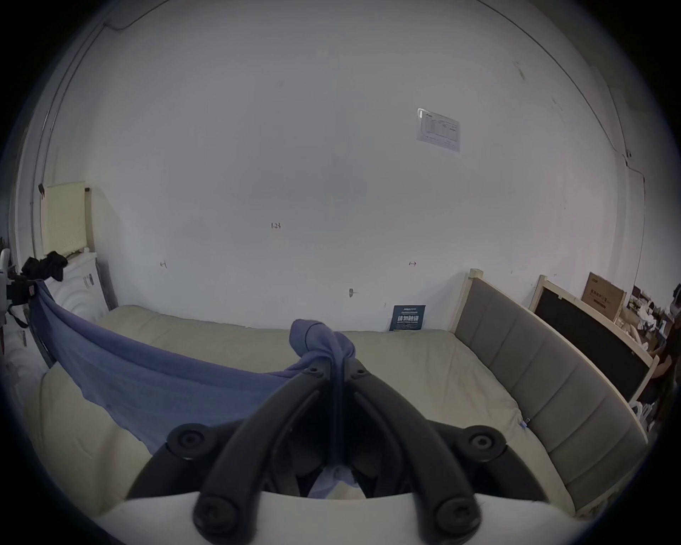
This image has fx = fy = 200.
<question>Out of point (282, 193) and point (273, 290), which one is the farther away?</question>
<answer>point (273, 290)</answer>
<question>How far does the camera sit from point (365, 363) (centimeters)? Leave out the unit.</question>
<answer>71.4</answer>
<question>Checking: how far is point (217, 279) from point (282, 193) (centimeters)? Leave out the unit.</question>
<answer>48.9</answer>
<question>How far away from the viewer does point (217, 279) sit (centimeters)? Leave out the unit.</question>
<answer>81.8</answer>
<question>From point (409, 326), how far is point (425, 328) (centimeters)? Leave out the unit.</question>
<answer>10.0</answer>
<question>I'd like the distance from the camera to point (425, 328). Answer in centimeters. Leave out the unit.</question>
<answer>100.2</answer>
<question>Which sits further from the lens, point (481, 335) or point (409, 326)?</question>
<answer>point (409, 326)</answer>
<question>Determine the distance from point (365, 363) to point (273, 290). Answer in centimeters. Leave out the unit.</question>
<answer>49.7</answer>
